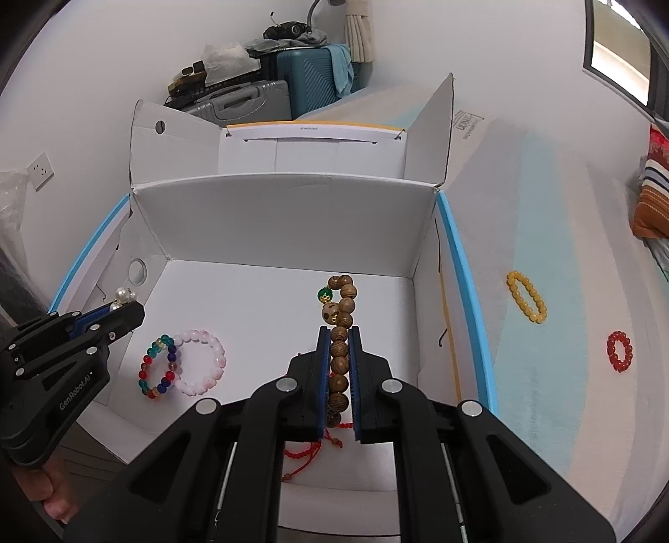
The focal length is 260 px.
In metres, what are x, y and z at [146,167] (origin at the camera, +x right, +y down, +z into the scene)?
(-0.243, -0.131, 0.232)

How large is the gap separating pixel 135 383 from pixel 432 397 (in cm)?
29.1

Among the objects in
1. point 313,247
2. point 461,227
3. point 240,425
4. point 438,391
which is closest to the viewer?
point 240,425

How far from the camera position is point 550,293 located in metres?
0.271

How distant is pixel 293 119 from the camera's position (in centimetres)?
84.0

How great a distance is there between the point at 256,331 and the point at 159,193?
18.5 centimetres

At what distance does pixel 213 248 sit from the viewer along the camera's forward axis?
0.917 feet

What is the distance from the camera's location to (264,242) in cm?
26.5

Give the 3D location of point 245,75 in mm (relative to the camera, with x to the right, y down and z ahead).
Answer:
(-327, -669, 635)

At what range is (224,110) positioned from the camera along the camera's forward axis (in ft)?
1.943

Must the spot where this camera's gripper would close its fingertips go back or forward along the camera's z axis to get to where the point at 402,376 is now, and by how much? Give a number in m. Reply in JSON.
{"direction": "forward", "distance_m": 0.084}

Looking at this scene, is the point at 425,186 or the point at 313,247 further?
the point at 313,247

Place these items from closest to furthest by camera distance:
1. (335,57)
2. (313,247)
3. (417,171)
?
(313,247), (417,171), (335,57)

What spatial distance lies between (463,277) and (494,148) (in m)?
0.716

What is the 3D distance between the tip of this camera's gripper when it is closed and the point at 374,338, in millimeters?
116

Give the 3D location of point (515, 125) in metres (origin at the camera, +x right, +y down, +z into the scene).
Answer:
(0.720, -0.613, 0.754)

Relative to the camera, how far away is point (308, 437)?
62mm

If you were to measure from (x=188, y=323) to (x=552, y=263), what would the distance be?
51.5 centimetres

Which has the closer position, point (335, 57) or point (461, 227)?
point (461, 227)

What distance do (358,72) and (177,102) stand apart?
0.867m

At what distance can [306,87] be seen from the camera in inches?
30.35

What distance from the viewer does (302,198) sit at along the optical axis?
0.222 m

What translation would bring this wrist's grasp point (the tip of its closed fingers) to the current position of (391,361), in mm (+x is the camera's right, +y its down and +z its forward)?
(44, 44, 94)

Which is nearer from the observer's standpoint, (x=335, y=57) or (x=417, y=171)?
(x=417, y=171)

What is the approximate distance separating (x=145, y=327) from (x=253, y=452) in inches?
11.32

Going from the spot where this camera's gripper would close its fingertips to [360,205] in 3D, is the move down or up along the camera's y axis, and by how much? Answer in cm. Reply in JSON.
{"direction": "up", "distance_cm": 9.6}

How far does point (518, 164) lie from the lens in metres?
0.553
